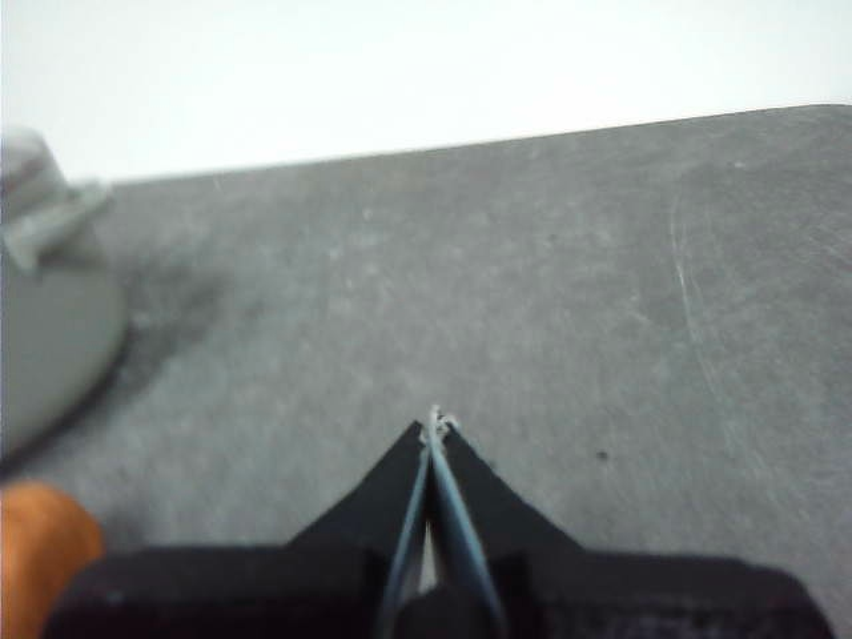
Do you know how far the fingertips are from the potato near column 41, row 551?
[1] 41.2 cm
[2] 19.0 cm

2

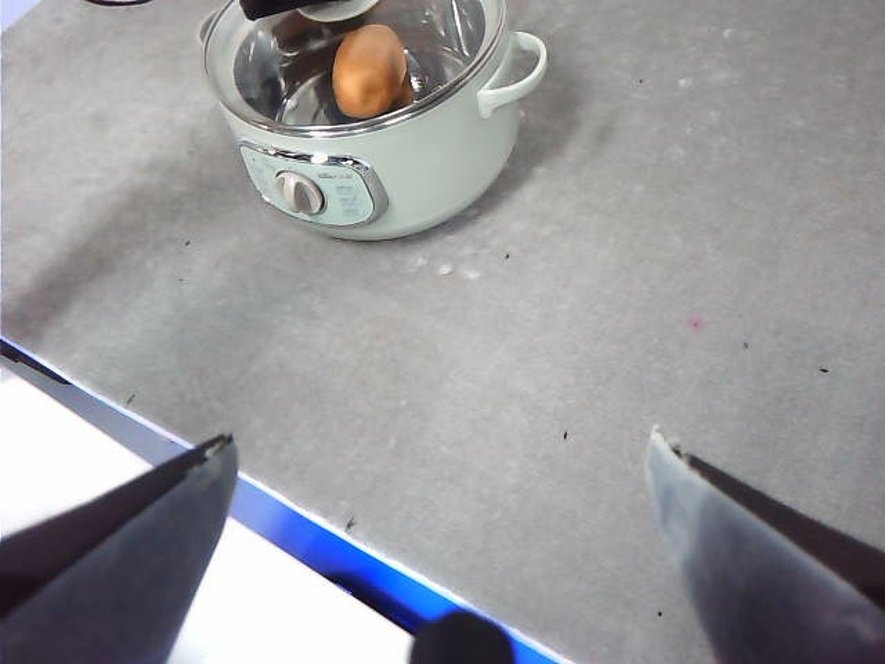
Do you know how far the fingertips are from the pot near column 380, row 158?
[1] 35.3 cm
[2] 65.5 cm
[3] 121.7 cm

1

